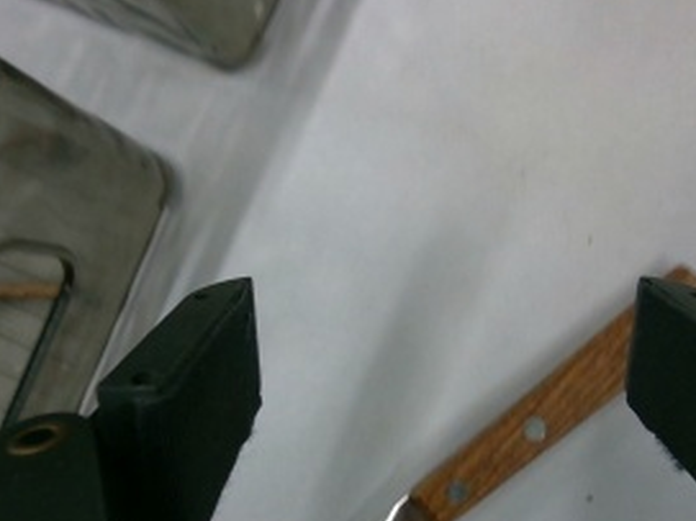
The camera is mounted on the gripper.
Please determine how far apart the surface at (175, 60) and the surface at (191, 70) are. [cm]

0.6 cm.

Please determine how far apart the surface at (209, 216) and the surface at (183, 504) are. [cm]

11.8 cm.

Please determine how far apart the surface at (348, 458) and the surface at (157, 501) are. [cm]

10.1 cm.

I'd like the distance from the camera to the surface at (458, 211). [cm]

16.4 cm.

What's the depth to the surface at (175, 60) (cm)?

18.4 cm.

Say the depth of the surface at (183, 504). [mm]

71 mm.

